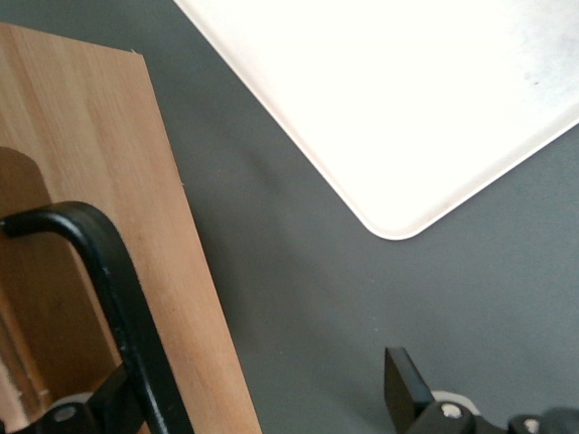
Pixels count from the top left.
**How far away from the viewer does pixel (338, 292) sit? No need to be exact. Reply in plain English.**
402 mm or so.

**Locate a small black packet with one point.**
I'd need a view that shows the small black packet, and this one doesn't.

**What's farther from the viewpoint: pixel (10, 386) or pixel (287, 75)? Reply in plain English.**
Probably pixel (287, 75).

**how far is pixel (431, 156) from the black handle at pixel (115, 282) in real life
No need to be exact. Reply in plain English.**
Looks like 297 mm.

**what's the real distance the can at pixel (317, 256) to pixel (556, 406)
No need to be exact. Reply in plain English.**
I don't see any can in this image.

